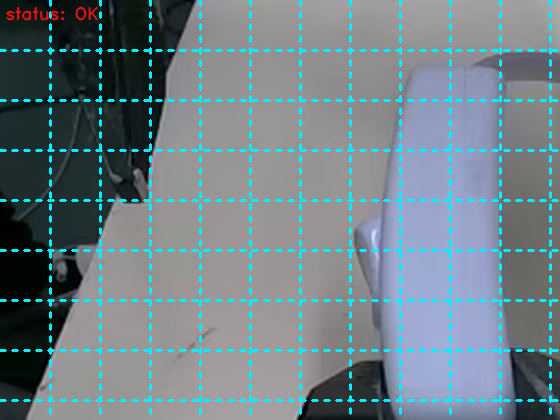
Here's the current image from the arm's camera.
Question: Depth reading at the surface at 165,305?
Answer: 26.9cm

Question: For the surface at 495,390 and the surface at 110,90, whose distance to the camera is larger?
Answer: the surface at 110,90

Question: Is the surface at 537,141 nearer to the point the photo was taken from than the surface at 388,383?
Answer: no

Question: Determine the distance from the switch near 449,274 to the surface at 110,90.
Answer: 5.4cm

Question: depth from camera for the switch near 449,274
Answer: 9.2cm

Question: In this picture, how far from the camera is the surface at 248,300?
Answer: 26.1cm

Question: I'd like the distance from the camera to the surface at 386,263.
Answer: 9.5cm

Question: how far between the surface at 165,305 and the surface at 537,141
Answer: 13.3cm

